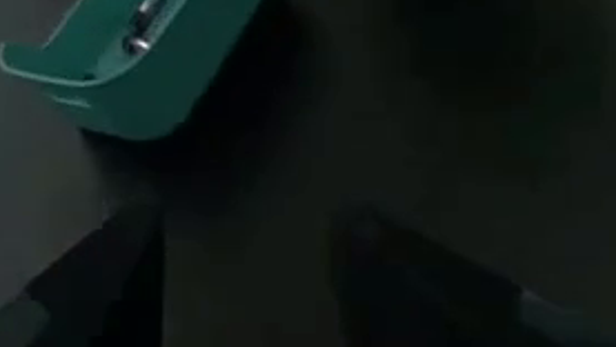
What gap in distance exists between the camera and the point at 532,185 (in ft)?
0.950

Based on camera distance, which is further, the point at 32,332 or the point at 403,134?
the point at 403,134

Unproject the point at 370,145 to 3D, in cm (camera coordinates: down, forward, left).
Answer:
(-1.3, 32.4, -2.6)

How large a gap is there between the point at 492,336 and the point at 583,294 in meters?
0.207

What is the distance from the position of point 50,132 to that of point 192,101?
0.100m

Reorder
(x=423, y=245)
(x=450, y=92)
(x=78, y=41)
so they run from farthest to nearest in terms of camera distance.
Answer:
(x=78, y=41)
(x=450, y=92)
(x=423, y=245)

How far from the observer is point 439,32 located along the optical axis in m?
0.351

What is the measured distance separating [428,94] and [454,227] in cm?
6.9

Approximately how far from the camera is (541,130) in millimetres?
302

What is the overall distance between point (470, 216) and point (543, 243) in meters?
0.027

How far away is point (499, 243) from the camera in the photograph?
11.04 inches

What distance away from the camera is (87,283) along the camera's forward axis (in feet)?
0.243

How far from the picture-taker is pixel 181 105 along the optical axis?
35.4 centimetres

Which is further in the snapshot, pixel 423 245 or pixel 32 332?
pixel 423 245

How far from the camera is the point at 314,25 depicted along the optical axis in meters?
0.381

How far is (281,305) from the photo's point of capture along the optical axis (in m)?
0.292

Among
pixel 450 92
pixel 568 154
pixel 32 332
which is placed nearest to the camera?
pixel 32 332

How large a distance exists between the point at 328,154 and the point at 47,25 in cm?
25.1

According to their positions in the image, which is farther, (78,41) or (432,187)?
(78,41)

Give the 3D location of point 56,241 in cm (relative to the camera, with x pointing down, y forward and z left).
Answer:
(3.5, 35.0, 12.6)

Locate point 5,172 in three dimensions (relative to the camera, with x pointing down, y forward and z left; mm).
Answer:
(0, 394, 173)

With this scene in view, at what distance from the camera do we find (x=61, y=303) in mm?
69

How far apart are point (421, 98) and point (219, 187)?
99 millimetres
